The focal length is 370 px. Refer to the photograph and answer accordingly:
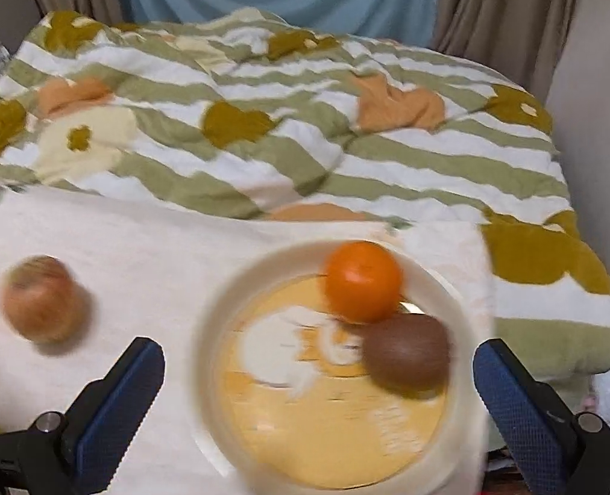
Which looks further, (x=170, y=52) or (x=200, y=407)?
(x=170, y=52)

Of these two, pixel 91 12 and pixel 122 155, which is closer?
pixel 122 155

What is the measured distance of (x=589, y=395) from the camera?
0.482 m

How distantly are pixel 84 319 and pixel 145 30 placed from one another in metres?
1.220

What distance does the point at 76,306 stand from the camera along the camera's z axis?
0.254m

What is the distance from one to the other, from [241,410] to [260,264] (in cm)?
10.7

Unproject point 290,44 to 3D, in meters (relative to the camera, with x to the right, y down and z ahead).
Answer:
(-0.047, -0.599, 0.976)

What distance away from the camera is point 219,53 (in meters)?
0.920

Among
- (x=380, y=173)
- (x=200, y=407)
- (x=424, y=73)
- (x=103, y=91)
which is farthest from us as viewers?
(x=424, y=73)

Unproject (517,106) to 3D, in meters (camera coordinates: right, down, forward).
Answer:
(0.560, -0.372, 0.811)

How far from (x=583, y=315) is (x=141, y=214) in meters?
0.533

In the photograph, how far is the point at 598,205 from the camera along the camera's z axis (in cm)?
69.5

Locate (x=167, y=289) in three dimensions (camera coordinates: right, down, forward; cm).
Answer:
(-11.5, 3.5, 29.4)

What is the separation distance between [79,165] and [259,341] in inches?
25.92

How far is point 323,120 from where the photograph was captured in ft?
2.211

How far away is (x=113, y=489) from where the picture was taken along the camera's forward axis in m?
0.191

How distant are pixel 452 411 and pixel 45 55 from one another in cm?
133.1

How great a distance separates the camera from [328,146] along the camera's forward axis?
671 mm

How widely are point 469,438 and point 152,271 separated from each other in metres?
0.277

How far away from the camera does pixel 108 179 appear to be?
2.107 feet

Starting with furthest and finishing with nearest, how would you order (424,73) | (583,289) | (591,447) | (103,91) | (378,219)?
(424,73) → (103,91) → (378,219) → (583,289) → (591,447)

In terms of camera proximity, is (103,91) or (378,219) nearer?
(378,219)

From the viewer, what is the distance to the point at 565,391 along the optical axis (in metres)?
0.438
